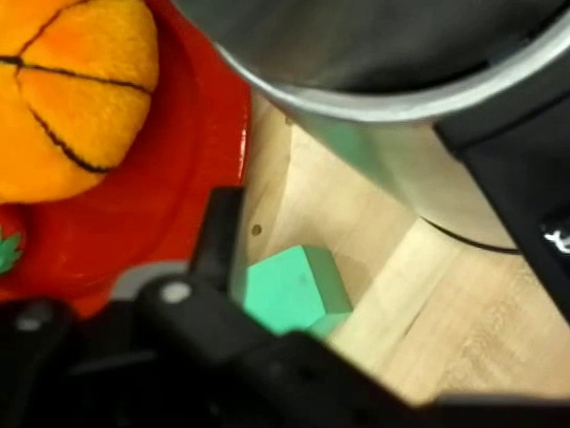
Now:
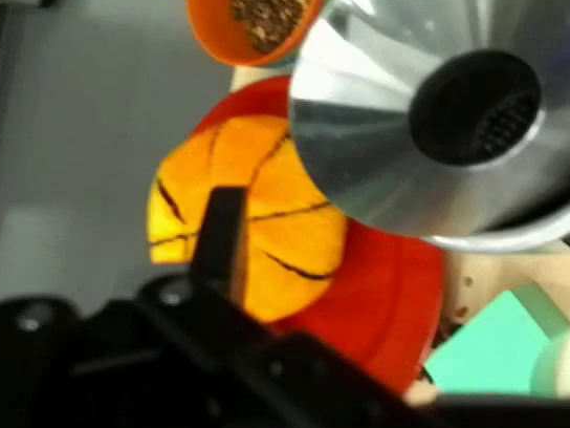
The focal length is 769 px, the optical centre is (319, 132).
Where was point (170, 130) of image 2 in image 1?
out of view
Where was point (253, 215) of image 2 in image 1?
[34, 62]
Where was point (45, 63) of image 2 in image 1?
out of view
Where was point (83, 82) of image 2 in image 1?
out of view
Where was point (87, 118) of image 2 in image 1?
out of view
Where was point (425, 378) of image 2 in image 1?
hidden
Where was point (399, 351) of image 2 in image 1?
hidden
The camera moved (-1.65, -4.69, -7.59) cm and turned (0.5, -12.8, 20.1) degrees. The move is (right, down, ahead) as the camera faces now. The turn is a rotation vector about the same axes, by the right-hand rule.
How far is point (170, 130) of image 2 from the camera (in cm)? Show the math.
In image 1: out of view, so can't triangulate
Estimated depth ≈ 212.5 cm
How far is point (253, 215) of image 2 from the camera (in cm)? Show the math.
In image 1: (34, 62)
Lens distortion: small
Without the rotation = (34, 62) rotated by (-0.5, 12.8, -20.1) degrees = (209, 140)
Shift in y = 140 − 215 = -75 px
Pixels from centre = 140 − 132 = 8 px
Depth = (focal length × move down − pixels from centre × move ahead) / shift = (769 × (-4.69) − 8 × (-7.59)) / (-75) = (-3606.61 − (-60.72)) / (-75) = -3545.89 / (-75) = 47.3 cm
